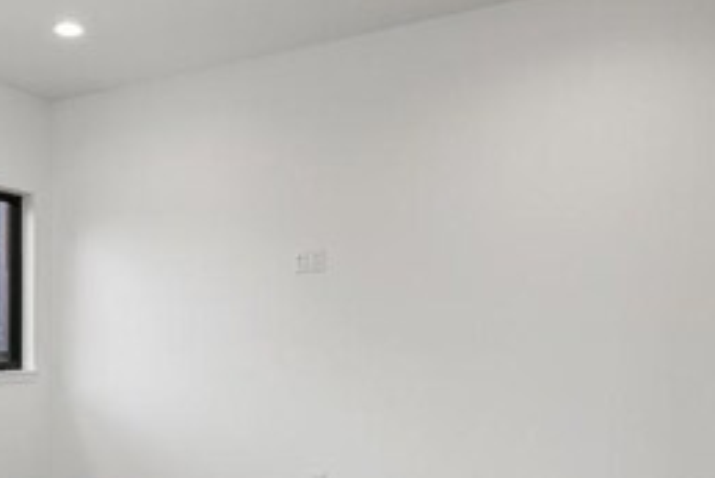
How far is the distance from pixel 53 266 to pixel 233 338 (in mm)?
1422

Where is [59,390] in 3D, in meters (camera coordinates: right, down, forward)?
(-1.94, 0.98, 4.71)

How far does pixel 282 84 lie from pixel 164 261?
1.21 m

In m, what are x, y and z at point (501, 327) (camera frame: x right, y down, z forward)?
(0.64, 0.44, 3.87)

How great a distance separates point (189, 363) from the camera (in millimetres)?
4441

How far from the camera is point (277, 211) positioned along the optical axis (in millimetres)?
4355

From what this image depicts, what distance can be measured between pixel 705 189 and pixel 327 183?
1.68 m

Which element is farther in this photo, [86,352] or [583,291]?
[86,352]

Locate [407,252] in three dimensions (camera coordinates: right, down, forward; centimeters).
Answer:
(22, 9, 407)

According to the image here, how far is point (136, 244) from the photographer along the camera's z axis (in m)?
4.66

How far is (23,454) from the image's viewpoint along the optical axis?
4422 mm

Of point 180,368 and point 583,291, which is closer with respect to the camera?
point 583,291

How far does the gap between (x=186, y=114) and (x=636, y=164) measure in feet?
7.81

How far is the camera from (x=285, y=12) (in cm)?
395

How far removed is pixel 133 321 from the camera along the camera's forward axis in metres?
4.60

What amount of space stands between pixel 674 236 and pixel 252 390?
2130mm

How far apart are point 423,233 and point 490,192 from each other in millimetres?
355

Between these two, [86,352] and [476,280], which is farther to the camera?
[86,352]

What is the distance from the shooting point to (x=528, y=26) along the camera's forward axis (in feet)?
13.2

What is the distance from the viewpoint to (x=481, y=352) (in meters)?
3.88

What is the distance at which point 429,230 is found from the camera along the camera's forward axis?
4.05 m
